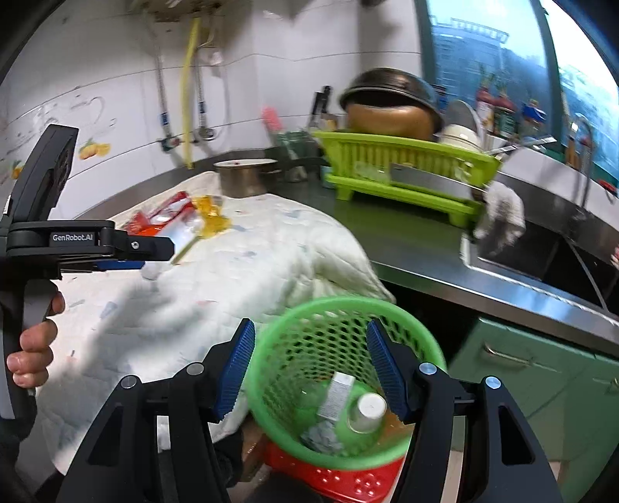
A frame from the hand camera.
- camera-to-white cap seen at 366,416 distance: 14.1 inches
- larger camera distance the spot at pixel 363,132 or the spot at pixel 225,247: The spot at pixel 363,132
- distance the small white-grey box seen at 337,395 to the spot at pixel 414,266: 11.2 inches
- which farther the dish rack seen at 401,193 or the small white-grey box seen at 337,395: The dish rack
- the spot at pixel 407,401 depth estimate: 2.5 inches
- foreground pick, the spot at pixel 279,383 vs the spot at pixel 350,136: The spot at pixel 279,383
